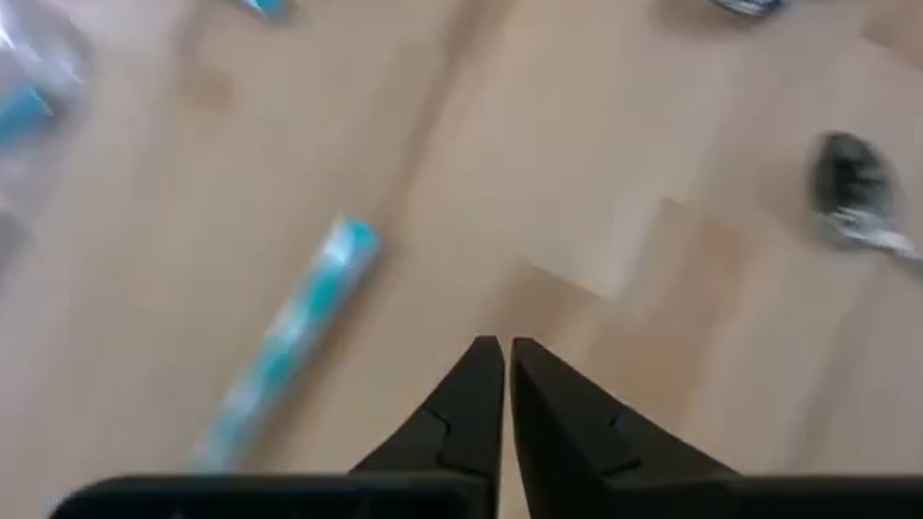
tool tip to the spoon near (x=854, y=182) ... 0.180 meters
